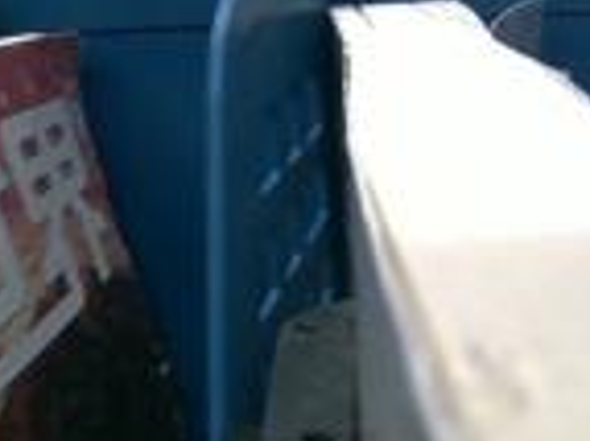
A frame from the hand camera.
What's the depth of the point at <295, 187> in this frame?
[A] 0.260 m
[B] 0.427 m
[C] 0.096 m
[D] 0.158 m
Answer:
[D]
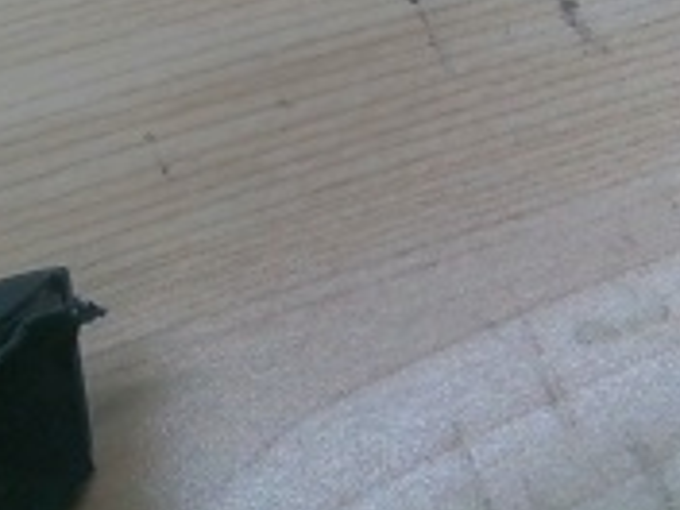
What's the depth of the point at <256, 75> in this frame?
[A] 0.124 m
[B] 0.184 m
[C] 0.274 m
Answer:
[A]
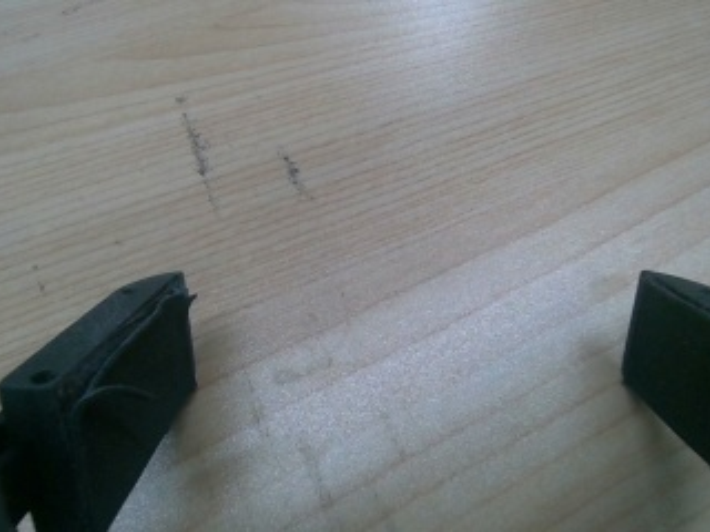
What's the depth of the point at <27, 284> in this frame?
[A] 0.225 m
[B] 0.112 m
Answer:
[B]
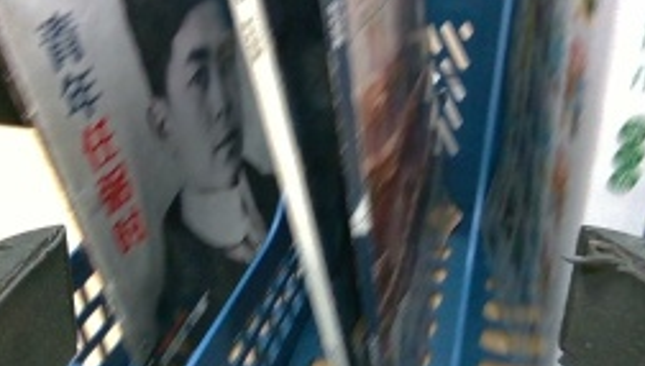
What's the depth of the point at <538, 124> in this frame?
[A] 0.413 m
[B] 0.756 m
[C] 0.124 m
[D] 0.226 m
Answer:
[D]
